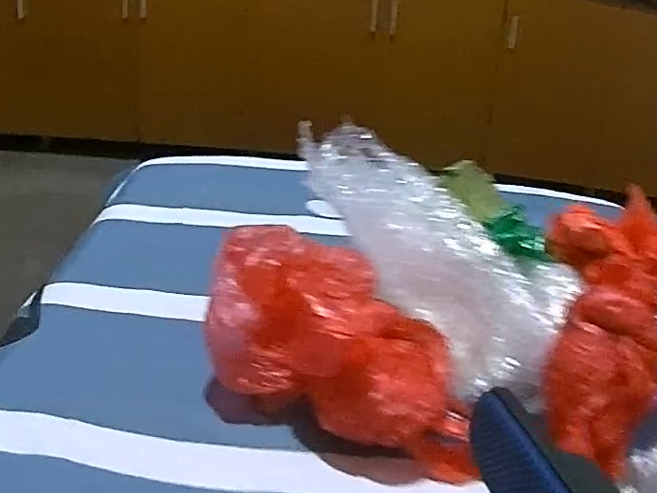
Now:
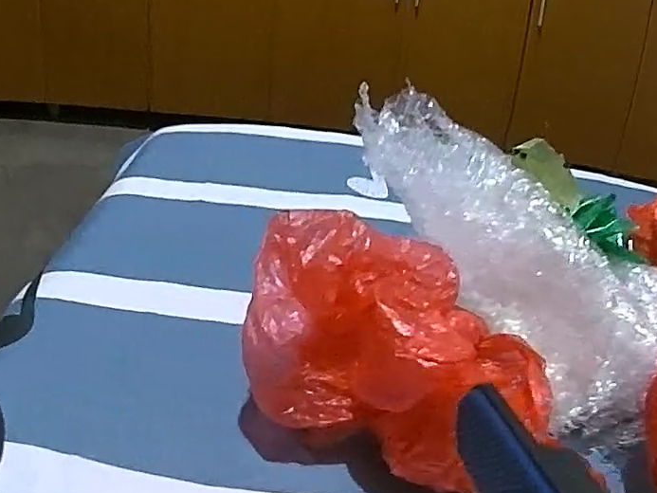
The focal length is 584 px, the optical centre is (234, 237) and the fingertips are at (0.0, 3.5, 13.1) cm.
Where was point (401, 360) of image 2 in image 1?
[322, 336]
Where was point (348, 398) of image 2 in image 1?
[287, 370]
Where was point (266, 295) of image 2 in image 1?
[222, 291]
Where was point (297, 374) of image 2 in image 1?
[246, 351]
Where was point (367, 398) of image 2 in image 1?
[300, 369]
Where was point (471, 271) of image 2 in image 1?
[391, 271]
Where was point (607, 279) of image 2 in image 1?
[511, 275]
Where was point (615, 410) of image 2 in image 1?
[522, 385]
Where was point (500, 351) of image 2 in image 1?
[411, 333]
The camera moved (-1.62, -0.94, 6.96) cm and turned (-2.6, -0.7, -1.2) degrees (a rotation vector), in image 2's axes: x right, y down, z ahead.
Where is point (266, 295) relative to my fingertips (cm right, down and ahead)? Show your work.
Same point in image 1: (222, 291)
Lens distortion: small
Without the rotation = (222, 291) rotated by (2.6, 0.7, 1.2) degrees = (228, 264)
Shift in x = 228 - 266 = -38 px
Pixels from centre = 228 - 234 = -6 px
Depth = (focal length · move right - pixels from centre · move ahead) / shift = (584 · (-1.62) - (-6) · 6.96) / (-38) = (-946.08 - (-41.76)) / (-38) = -904.32 / (-38) = 23.8 cm
Right of the camera = (x - centre x) · depth / focal length = (266 - 234) · 23.8 / 584 = 1.3 cm
Down from the camera = (y - centre y) · depth / focal length = (295 - 237) · 23.8 / 584 = 2.4 cm
Offset = (right, down, depth) - fingertips = (1.3, 2.4, 23.8) - (0.0, 3.5, 13.1) = (1.3, -1.1, 10.7) cm
Between the fingers? no
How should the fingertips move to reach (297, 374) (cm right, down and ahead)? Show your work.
Same point in image 1: (246, 351)
Lens distortion: small
Without the rotation = (246, 351) rotated by (2.6, 0.7, 1.2) degrees = (251, 324)
Shift in y = 324 - 374 = -50 px
Pixels from centre = 324 - 237 = 87 px
Depth = (focal length · move down - pixels from centre · move ahead) / shift = (584 · (-0.94) - 87 · 6.96) / (-50) = (-548.96 - 605.52) / (-50) = -1154.48 / (-50) = 23.1 cm
Right of the camera ≈ 2.6 cm
Down from the camera ≈ 5.6 cm
Offset = (right, down, depth) - fingertips = (2.6, 5.6, 23.1) - (0.0, 3.5, 13.1) = (2.6, 2.1, 10.0) cm
Between the fingers? no
